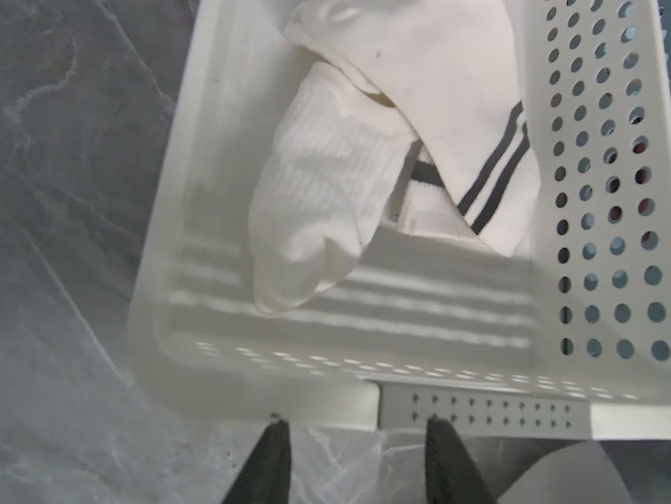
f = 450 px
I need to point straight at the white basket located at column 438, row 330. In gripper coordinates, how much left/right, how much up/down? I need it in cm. right: 4, down: 7
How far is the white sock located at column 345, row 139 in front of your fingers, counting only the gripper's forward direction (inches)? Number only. 5
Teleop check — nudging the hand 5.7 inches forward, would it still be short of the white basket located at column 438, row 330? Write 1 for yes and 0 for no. 0
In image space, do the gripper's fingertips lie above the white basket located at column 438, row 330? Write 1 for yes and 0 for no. 0
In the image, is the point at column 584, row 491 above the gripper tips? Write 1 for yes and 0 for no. 0
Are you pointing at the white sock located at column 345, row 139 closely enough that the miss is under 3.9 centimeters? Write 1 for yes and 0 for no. 1
